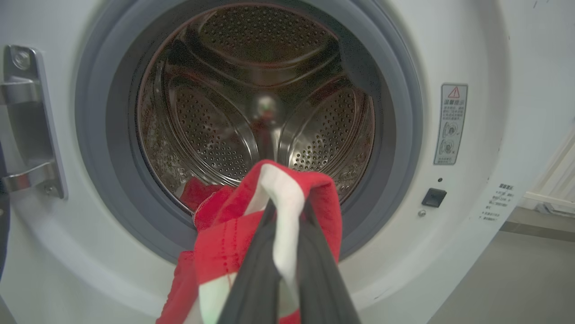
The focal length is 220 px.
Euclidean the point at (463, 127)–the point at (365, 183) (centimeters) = 11.0
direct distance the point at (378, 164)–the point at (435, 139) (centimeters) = 5.9
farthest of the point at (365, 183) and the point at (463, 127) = point at (365, 183)
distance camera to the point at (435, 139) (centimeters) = 21.1
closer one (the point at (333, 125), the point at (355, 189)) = point at (355, 189)
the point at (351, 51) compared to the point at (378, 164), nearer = point at (351, 51)
